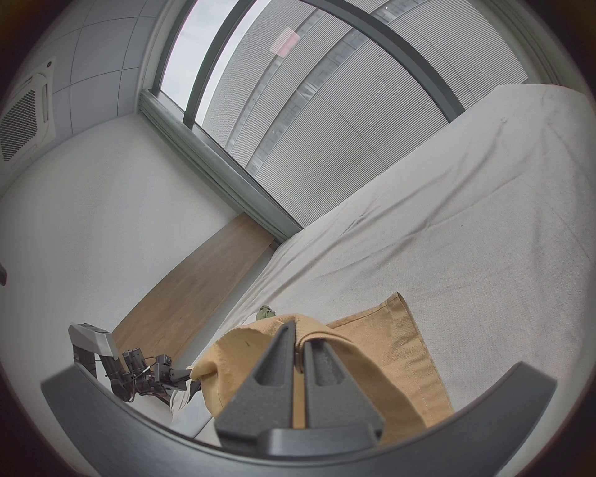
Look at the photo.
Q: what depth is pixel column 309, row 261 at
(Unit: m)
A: Around 0.613 m.
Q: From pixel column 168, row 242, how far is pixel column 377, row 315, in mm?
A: Around 1285 mm.
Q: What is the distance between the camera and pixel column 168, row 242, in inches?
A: Around 37.7 in.
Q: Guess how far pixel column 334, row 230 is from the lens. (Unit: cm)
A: Around 69.9 cm.
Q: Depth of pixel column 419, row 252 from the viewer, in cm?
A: Around 24.1 cm.
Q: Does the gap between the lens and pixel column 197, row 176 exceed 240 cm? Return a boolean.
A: False
